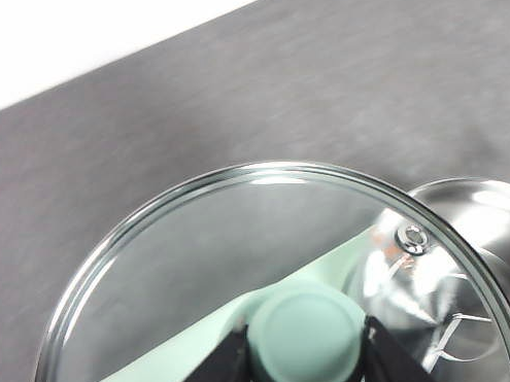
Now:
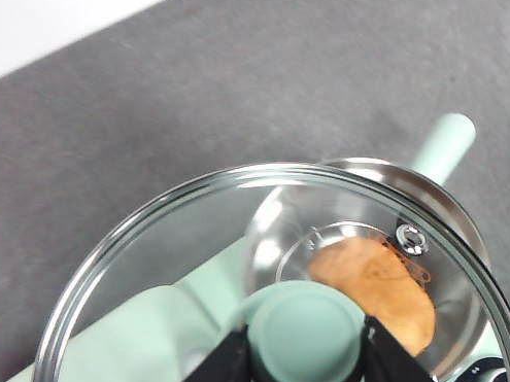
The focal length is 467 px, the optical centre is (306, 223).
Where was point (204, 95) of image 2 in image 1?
[291, 99]
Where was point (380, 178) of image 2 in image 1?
[501, 201]
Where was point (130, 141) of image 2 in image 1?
[217, 142]
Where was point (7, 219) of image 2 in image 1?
[95, 212]
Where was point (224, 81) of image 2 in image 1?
[311, 87]
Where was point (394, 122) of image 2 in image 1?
[484, 139]
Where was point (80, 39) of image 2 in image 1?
[171, 36]
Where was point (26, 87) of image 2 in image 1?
[117, 80]
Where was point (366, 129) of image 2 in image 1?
[455, 144]
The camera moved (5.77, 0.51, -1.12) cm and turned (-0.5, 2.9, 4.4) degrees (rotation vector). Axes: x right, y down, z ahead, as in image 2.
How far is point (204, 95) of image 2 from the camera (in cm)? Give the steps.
Match in image 1: (291, 99)
Lens distortion: small
With the camera's turn undone = (291, 99) rotated by (0.5, -2.9, -4.4) degrees = (258, 97)
Parallax in x = 258 - 204 = 54 px
Pixels from centre = 258 - 306 = -48 px
Depth = (focal length * move right - pixels from centre * move ahead) / parallax = (467 * 5.77 - (-48) * (-1.12)) / 54 = (2694.59 - 53.76) / 54 = 2640.83 / 54 = 48.9 cm
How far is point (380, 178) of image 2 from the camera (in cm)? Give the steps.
Match in image 1: (501, 201)
Lens distortion: small
With the camera's turn undone = (501, 201) rotated by (0.5, -2.9, -4.4) degrees = (472, 184)
Parallax in x = 472 - 380 = 92 px
Pixels from centre = 472 - 306 = 166 px
Depth = (focal length * move right - pixels from centre * move ahead) / parallax = (467 * 5.77 - 166 * (-1.12)) / 92 = (2694.59 - (-185.92)) / 92 = 2880.51 / 92 = 31.3 cm
